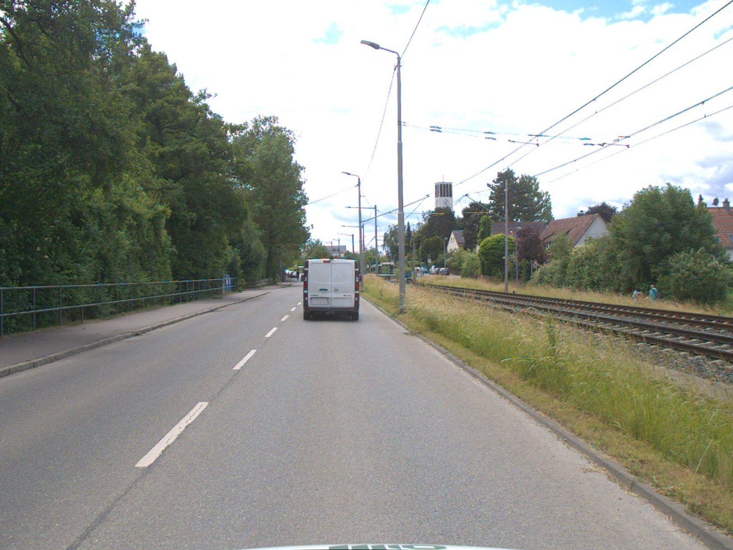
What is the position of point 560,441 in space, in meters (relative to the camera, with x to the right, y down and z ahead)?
(1.80, 1.48, 6.96)

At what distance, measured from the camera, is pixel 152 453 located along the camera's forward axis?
6347 mm

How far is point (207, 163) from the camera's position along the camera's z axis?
43.3m

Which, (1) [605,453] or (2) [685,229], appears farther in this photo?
(2) [685,229]

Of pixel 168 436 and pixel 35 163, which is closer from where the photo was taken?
pixel 168 436

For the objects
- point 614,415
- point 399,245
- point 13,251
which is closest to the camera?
point 614,415

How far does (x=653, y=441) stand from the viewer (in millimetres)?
6542

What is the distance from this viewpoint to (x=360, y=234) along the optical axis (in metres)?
58.3

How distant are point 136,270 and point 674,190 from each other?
3388 cm

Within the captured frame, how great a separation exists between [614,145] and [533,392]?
1929 cm

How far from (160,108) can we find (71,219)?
2034 cm

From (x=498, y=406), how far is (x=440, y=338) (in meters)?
8.41

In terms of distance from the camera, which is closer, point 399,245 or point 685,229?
point 399,245

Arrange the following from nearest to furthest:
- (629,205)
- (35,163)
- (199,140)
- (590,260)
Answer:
1. (35,163)
2. (199,140)
3. (629,205)
4. (590,260)

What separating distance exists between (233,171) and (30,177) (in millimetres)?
25281

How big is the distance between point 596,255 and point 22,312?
155ft

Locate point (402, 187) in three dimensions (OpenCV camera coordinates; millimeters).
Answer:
(1244, -2941, 25998)

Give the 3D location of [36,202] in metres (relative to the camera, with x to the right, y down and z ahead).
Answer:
(-9.49, -1.98, 21.08)

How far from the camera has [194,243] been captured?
156 feet

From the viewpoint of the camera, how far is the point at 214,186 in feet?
166

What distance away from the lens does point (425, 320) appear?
764 inches

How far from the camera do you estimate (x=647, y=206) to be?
47.5 metres

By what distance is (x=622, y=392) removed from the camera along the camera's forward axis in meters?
7.67
